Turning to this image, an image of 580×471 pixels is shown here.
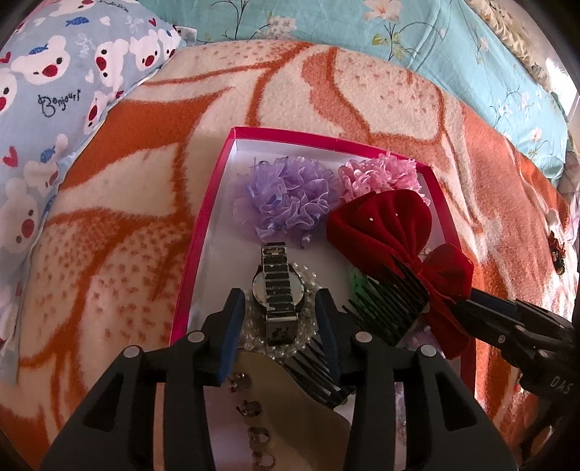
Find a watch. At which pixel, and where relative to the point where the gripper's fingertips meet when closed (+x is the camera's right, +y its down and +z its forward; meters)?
[277,286], offset (-0.001, -0.008, -0.009)

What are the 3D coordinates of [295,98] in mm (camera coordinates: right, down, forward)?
(20, -172, 237)

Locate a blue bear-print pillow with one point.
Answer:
[54,101]

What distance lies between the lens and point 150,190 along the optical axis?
0.173 metres

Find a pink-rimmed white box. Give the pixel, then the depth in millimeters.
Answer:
[203, 232], 141 millimeters

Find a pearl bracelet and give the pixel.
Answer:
[308, 283]

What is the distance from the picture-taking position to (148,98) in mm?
225

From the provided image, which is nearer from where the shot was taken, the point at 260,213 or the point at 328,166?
the point at 260,213

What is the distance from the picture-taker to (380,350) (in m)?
0.067

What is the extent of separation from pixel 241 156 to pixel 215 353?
16.4cm

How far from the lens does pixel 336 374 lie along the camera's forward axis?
67 millimetres

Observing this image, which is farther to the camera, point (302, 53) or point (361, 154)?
point (302, 53)

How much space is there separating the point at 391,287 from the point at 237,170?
148mm

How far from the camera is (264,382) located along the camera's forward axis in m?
0.093

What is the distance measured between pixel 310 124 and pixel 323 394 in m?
0.251

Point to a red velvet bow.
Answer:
(384,225)

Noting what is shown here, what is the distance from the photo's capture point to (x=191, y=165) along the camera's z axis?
0.189m

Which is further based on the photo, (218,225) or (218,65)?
(218,65)

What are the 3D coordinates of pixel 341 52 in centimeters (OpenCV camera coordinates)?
(9.5, -28.4, 24.7)

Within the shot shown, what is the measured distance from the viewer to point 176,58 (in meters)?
0.254

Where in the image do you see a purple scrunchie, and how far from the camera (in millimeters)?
[286,203], 142 millimeters

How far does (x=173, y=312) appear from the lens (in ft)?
0.429

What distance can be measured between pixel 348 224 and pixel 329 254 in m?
0.032
